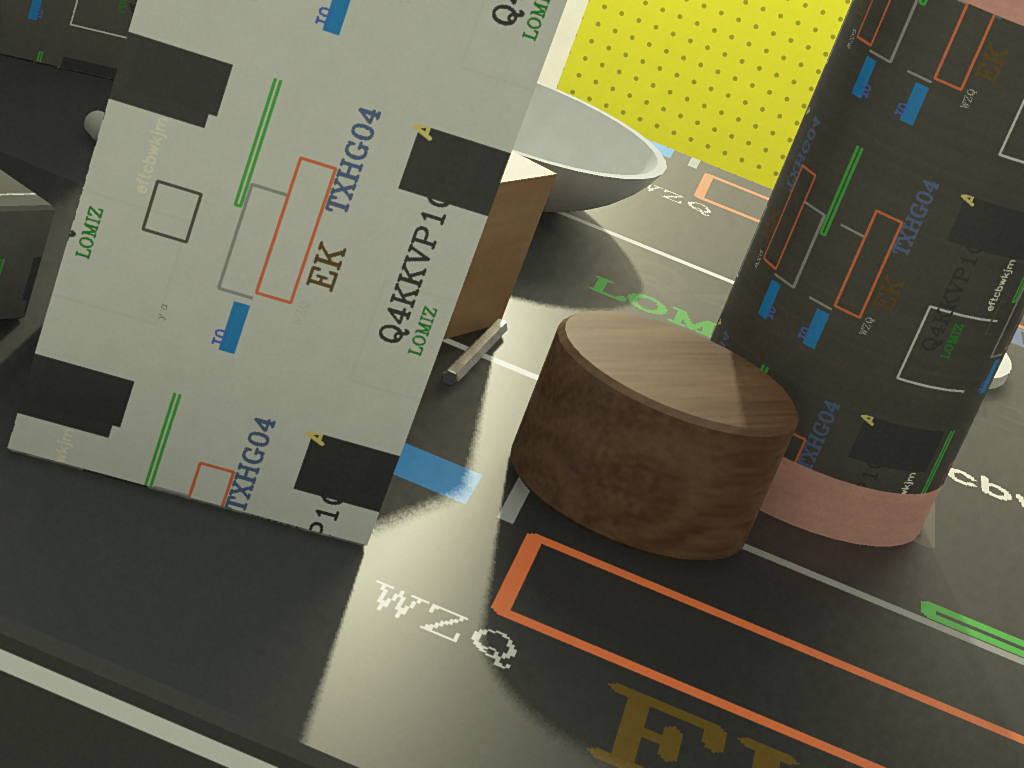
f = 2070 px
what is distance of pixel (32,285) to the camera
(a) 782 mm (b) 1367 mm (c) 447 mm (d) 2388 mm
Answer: (c)
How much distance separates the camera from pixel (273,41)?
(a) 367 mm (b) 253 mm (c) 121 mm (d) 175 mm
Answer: (a)
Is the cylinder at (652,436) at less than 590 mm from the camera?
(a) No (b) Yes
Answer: (b)
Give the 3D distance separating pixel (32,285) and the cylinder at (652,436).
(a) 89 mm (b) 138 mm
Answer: (b)
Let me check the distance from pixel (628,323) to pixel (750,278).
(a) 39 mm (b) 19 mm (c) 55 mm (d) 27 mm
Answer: (a)
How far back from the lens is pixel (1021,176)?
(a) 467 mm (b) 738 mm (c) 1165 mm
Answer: (a)
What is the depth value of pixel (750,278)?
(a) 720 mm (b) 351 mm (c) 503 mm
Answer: (c)
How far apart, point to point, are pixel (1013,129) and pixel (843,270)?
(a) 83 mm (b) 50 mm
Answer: (b)
